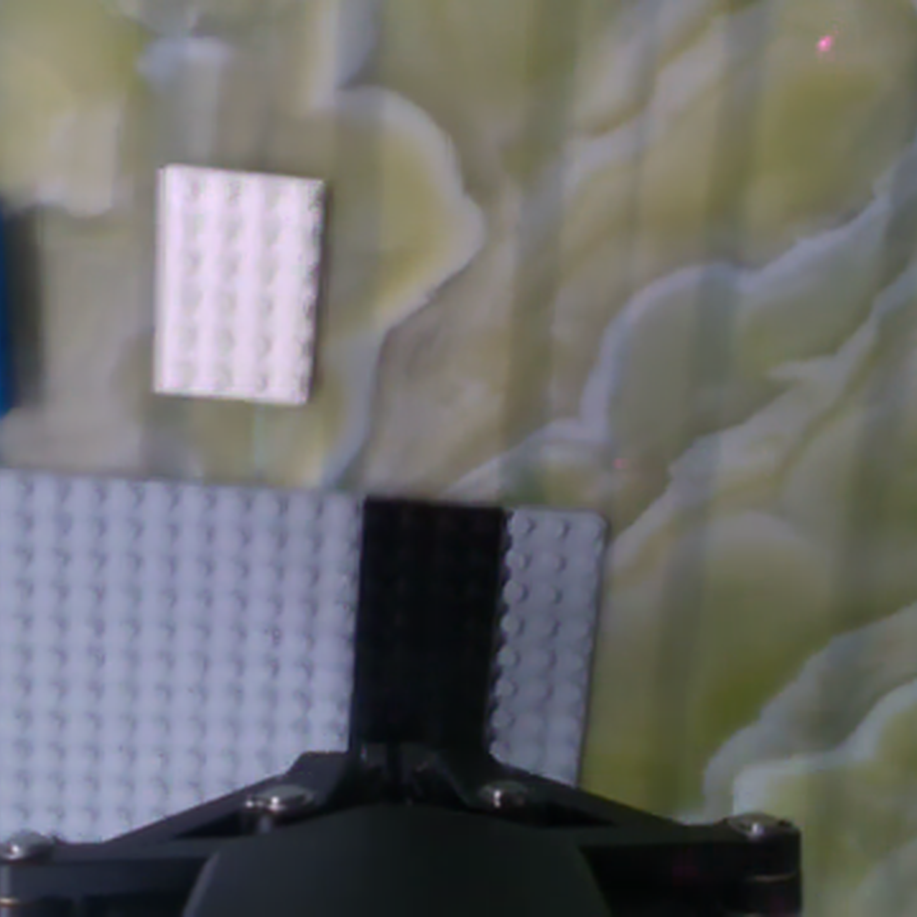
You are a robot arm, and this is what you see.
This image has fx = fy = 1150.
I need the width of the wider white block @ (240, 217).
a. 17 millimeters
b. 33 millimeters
b
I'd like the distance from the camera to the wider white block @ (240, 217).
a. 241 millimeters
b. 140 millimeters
a
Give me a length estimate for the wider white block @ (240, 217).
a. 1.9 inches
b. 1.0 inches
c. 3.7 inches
a
